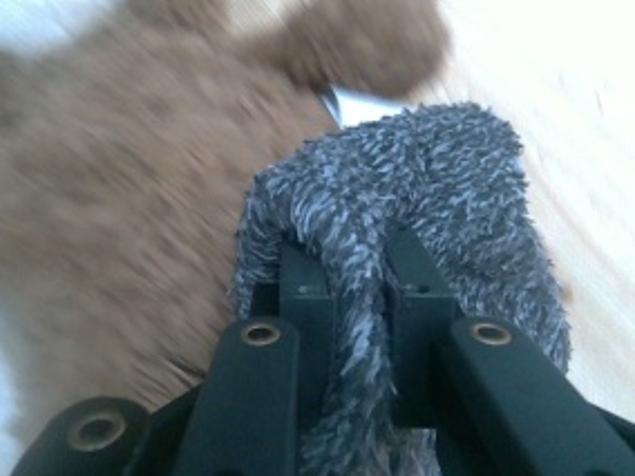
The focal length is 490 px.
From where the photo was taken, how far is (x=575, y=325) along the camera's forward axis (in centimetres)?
22.6

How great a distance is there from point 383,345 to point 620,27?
31.7 cm

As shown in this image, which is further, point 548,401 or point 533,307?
point 533,307

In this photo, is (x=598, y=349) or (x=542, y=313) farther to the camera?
(x=598, y=349)

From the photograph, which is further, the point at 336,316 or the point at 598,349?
the point at 598,349

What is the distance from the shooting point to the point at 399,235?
0.10 meters

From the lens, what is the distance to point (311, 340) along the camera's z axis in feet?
0.26

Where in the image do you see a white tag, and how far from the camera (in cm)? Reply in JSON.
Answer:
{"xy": [363, 103], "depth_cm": 25.6}

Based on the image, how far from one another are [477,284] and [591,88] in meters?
0.23

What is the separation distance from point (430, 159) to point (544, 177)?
0.532ft

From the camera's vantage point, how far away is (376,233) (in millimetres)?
94

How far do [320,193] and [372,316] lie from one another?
0.03 metres

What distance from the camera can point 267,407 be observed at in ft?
0.19

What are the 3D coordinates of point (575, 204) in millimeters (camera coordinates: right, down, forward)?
(132, -17, 251)

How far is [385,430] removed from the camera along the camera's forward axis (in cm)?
8.1

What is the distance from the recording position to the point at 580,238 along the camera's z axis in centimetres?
24.4

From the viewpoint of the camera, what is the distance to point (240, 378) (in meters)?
0.06

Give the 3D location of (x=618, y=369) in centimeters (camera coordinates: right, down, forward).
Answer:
(13.2, 5.8, 21.9)
